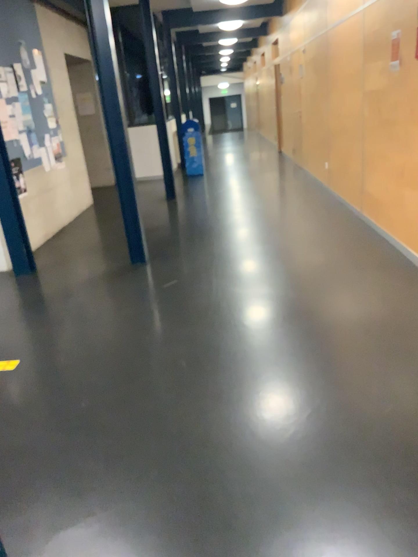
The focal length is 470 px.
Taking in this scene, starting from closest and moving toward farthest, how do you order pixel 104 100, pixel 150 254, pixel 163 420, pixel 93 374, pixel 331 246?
pixel 163 420 < pixel 93 374 < pixel 104 100 < pixel 331 246 < pixel 150 254

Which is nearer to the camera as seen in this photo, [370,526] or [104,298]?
[370,526]

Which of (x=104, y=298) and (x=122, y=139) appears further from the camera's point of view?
(x=122, y=139)

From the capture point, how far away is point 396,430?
1981mm

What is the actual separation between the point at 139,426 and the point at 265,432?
1.93 ft

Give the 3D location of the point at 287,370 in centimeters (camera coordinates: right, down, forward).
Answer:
(42, 52, 250)

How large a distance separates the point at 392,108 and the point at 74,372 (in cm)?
332

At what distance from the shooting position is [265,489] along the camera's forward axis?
5.76 ft

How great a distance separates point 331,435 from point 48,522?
1169 millimetres

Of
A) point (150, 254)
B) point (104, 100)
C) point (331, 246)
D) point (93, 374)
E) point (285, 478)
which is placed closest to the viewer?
point (285, 478)

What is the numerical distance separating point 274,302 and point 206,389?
111 centimetres

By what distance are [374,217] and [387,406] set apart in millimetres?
2859

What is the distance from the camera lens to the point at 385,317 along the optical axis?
2922mm

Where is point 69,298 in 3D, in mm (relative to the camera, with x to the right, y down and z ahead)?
(-1132, 210, 3832)

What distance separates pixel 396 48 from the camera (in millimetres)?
3793

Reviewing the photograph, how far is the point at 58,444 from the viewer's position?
6.97 feet

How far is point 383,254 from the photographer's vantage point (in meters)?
4.03

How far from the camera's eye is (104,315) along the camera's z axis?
3.43 metres

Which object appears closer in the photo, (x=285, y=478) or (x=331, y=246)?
(x=285, y=478)

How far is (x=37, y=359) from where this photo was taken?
2.93 meters

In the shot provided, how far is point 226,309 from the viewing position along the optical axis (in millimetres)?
3309

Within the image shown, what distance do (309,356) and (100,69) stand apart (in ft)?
9.67

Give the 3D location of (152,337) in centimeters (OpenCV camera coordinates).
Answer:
(-36, 42, 302)
